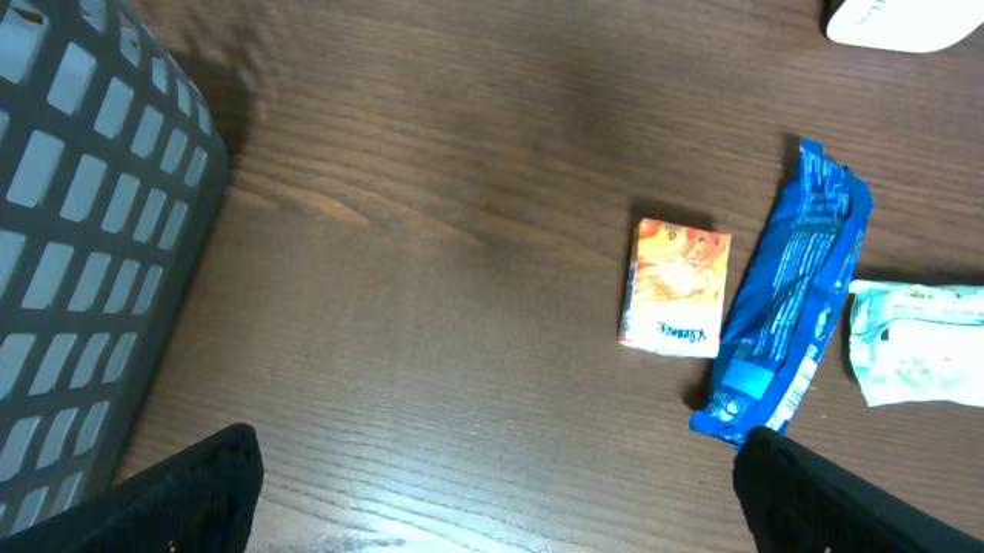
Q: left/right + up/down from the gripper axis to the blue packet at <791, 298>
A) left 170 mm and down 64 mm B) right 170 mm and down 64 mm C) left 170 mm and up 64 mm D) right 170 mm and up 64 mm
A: B
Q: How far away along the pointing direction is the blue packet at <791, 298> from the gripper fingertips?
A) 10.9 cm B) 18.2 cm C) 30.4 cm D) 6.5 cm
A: B
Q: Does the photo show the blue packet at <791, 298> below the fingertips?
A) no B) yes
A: A
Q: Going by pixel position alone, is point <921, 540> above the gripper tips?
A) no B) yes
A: A
